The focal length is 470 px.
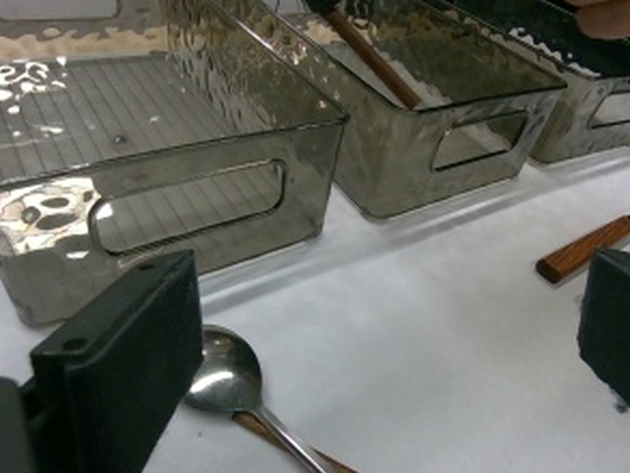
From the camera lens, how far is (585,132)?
14.21 inches

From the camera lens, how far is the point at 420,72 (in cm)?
42.9

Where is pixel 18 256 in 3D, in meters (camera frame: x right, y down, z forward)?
(-0.106, 0.007, 0.177)

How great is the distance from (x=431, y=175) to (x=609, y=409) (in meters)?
0.156

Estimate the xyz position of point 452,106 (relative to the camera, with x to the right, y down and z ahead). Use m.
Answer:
(0.075, -0.071, 0.249)

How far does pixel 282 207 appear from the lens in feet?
0.770

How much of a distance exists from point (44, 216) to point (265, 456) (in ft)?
0.385

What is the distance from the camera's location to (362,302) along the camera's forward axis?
0.783 ft

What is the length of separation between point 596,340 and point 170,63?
0.396 m

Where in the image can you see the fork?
[618, 237]

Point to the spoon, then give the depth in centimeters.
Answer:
(224, 377), 19.5 centimeters

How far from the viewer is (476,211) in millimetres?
310

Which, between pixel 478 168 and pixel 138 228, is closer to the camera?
pixel 138 228

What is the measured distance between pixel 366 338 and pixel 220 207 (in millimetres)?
114

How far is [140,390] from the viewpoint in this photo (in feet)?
0.229

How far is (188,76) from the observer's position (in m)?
0.386

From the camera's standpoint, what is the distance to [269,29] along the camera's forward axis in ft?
1.071

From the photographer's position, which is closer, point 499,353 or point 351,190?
point 499,353

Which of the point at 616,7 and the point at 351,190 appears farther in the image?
the point at 351,190
